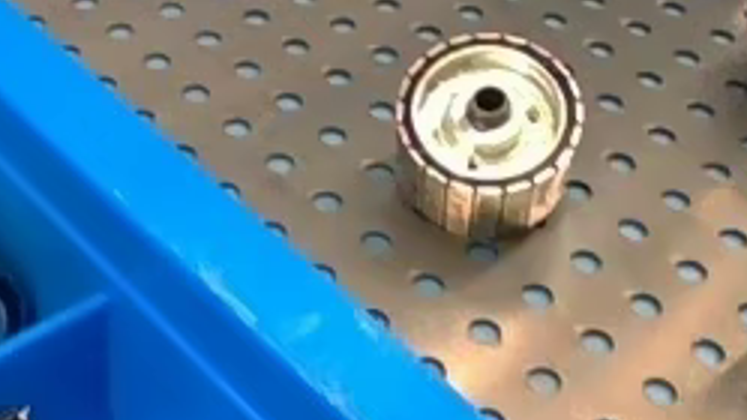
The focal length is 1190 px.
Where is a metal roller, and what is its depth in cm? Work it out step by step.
Location: (490, 109)
Opposite edges: (490, 34), (490, 235)
Size in the image = 235 − 34 = 201 px
Real size ≈ 4.4 cm
Distance = focal length × real size ÷ size in the image = 1190 × 4.4 ÷ 201 = 26.0 cm
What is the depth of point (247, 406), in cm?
14.5
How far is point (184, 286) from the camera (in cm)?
14.4
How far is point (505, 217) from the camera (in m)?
0.249
